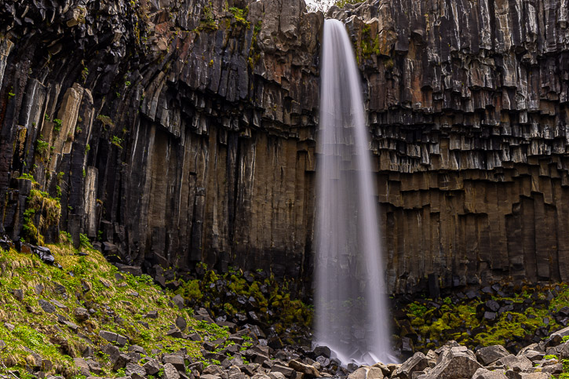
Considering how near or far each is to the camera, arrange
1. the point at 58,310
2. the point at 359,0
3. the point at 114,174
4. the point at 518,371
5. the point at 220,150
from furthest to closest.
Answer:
the point at 359,0 > the point at 220,150 > the point at 114,174 > the point at 58,310 > the point at 518,371

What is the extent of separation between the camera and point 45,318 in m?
13.7

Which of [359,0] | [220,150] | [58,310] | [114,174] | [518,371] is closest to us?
[518,371]

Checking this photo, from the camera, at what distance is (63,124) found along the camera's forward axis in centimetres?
2045

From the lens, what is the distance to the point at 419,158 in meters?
30.7

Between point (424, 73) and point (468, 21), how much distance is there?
3.32 meters

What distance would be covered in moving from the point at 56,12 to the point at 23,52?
1777mm

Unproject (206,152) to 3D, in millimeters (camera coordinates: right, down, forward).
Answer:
(-3881, -1830, 27766)

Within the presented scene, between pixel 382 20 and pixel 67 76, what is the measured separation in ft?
55.1

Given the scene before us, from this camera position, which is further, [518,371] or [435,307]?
[435,307]

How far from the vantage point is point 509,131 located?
2963 centimetres

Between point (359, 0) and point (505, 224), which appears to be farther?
point (359, 0)

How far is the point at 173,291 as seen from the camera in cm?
2259

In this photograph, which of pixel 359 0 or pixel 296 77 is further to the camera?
pixel 359 0

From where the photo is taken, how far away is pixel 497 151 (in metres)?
30.2

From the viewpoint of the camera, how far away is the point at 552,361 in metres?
11.9

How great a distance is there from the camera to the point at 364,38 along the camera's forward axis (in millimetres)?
30179

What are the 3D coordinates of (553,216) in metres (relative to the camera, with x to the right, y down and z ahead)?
(14.17, 1.48, 30.44)

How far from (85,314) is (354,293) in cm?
1746

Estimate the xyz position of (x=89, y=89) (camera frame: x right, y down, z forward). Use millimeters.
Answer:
(-7688, -3964, 21838)

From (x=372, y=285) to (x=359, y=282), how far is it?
0.80 metres

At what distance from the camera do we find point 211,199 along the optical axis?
90.7ft

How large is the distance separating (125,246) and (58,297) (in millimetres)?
7768
